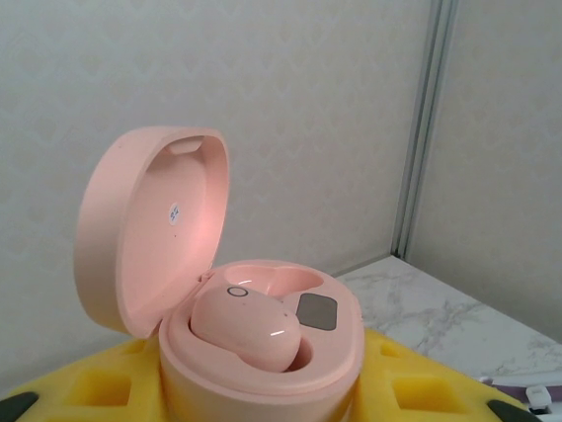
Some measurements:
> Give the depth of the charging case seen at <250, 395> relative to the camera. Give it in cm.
5.8 cm.
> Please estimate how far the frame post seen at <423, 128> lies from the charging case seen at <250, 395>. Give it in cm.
89.6 cm.
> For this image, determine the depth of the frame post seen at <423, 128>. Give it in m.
0.836 m.
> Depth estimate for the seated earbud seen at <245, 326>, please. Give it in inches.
2.6 in.
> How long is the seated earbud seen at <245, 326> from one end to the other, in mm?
21 mm.
